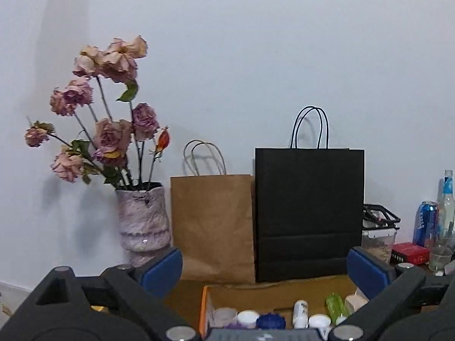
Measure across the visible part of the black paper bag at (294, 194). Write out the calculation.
Real size ≈ 25.4 cm
Edge pixels: (255, 194), (363, 194)
Apparent size = 363 - 255 = 108 px
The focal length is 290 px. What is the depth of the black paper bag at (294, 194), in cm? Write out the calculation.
Distance from the camera = focal length * real size / apparent size = 290 * 25.4 / 108 = 68.2 cm
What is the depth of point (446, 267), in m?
0.62
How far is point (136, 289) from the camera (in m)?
0.08
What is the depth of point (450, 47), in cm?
73.6
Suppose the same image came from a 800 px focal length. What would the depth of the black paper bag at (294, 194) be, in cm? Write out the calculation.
Distance from the camera = focal length * real size / apparent size = 800 * 25.4 / 108 = 188.1 cm
